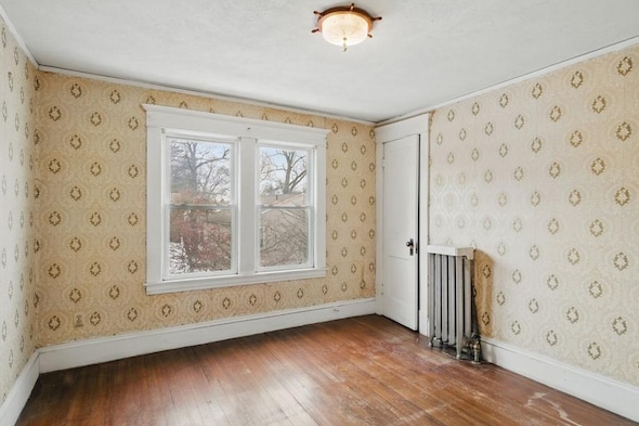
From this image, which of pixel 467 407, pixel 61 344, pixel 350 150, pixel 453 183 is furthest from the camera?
pixel 350 150

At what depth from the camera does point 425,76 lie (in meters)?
3.21

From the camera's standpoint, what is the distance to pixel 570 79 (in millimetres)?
2871

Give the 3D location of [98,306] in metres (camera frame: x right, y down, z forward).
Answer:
(-2.04, 0.86, 3.32)

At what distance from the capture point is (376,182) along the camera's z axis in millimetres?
4932

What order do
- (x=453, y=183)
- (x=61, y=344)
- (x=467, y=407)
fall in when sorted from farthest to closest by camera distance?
(x=453, y=183), (x=61, y=344), (x=467, y=407)

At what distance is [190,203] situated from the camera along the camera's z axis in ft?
12.4

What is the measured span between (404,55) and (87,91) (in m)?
2.81

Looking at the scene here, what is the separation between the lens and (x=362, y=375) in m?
3.09

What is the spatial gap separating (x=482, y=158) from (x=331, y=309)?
8.29 feet

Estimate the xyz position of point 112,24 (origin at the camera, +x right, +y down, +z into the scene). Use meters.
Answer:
(-1.35, -1.23, 2.36)

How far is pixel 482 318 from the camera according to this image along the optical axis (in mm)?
3515

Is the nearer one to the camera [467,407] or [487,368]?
[467,407]

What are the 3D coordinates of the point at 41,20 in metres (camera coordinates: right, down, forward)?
(-1.79, -1.24, 2.33)

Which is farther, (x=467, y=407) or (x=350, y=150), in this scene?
(x=350, y=150)

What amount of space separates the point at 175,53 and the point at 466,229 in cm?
313

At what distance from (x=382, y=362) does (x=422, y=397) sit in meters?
0.67

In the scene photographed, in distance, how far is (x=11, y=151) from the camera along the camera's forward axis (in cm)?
246

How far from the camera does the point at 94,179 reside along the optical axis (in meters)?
3.31

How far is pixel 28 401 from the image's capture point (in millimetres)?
2628

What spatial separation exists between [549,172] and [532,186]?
182mm

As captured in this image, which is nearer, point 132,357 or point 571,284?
point 571,284

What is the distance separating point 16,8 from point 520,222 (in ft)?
13.2
